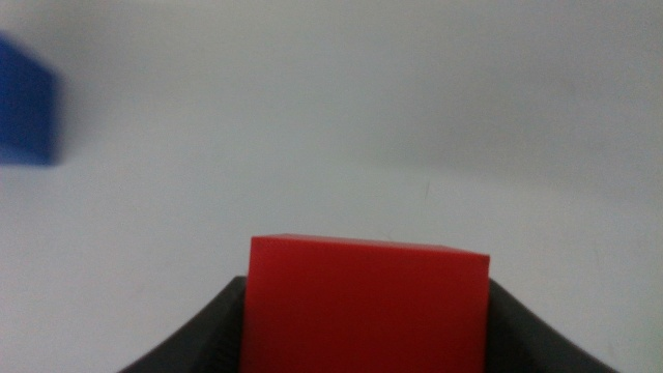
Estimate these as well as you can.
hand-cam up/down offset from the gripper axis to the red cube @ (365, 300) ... 0.6 inches up
